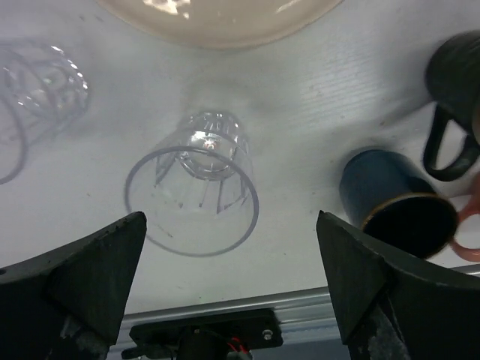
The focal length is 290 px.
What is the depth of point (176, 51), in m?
0.213
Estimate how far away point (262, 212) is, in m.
0.287
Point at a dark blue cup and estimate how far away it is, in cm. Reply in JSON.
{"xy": [388, 200], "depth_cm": 18.1}
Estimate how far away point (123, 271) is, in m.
0.120
